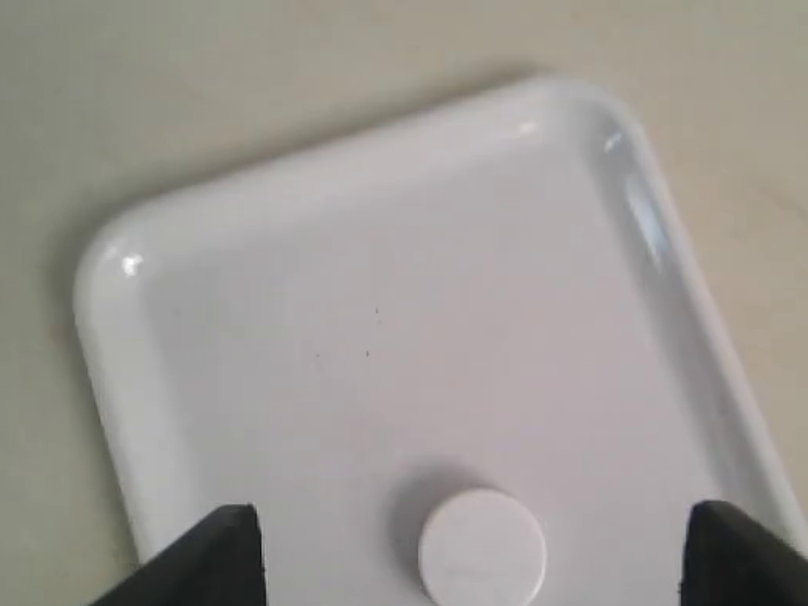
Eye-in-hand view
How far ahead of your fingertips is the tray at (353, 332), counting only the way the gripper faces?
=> about 146 mm
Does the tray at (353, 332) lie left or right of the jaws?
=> left
